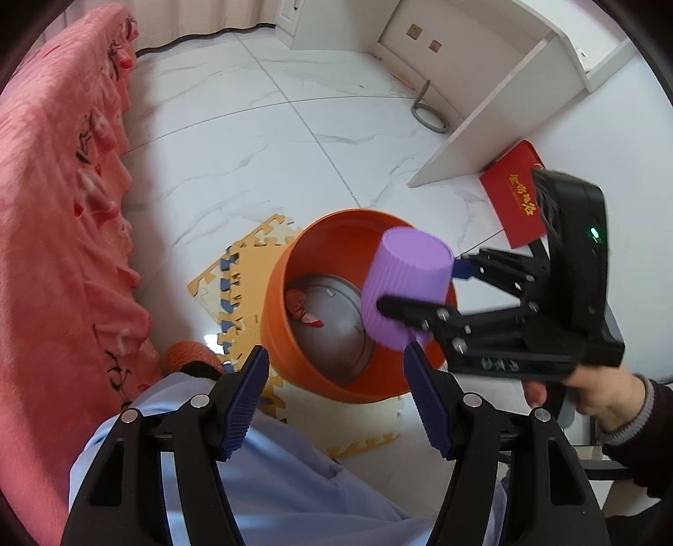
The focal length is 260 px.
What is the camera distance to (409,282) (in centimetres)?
16.1

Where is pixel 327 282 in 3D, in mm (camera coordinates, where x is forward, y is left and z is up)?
(524, 15, 14)

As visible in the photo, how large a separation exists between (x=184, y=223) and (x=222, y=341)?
0.322m

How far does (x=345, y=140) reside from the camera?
2.577 ft

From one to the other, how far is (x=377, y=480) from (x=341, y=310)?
17.61 inches

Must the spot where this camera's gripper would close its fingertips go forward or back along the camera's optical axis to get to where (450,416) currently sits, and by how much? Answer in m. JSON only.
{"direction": "back", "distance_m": 0.060}

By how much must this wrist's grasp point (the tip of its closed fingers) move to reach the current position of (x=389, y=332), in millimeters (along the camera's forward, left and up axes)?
(55, -41, 4)

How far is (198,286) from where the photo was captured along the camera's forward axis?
54.6cm

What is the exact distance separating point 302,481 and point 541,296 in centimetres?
24.7

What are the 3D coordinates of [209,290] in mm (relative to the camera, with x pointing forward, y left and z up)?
(549, 287, -3)

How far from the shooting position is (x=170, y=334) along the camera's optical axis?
0.502 m

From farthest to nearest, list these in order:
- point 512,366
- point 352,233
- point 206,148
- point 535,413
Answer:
point 206,148, point 352,233, point 512,366, point 535,413

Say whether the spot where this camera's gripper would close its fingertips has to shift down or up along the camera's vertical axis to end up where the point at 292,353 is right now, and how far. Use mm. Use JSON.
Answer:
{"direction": "down", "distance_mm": 24}

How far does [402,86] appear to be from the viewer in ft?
3.339

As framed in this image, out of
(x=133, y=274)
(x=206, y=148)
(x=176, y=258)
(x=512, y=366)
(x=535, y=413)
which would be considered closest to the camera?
(x=535, y=413)

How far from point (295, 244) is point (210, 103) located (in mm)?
877

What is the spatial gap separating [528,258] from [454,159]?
718mm

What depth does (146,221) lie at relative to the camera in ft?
1.773

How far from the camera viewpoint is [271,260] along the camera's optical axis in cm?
57.3

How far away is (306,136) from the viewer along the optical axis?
746 mm

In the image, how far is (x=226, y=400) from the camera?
0.254 ft

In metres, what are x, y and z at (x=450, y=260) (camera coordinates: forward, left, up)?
(0.162, -0.078, 0.020)

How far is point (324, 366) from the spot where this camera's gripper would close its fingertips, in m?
0.381

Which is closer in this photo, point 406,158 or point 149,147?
point 149,147

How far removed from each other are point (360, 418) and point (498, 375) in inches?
19.67

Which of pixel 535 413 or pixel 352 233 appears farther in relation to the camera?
pixel 352 233
